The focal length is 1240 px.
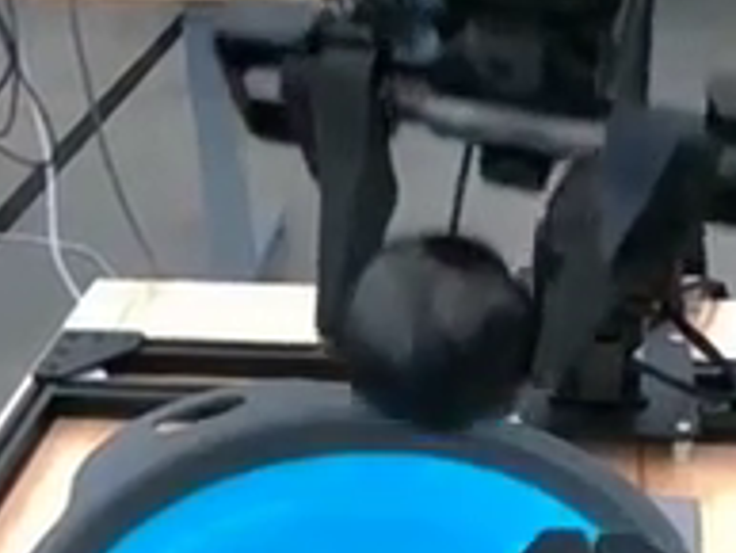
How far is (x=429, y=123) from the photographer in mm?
382

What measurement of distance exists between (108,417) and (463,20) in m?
0.55

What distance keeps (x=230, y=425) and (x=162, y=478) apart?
0.03m

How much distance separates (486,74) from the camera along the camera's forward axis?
369mm

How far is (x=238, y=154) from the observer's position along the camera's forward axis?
2663mm

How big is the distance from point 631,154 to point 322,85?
0.308ft

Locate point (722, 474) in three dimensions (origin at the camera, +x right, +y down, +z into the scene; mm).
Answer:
(224, 125, 754)

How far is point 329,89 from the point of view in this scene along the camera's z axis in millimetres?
371

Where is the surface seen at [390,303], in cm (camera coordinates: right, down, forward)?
(0.7, 0.7, 33.0)

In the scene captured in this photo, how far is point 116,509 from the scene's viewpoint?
1.299ft

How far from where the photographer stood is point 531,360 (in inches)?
13.16

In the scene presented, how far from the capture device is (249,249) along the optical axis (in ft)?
9.05

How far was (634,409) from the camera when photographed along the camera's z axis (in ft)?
2.59

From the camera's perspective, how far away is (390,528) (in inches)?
16.68

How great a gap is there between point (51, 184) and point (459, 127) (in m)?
3.01

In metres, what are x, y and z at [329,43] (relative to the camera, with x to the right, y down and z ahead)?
(-0.010, -0.068, 0.377)

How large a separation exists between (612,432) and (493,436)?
1.285 feet
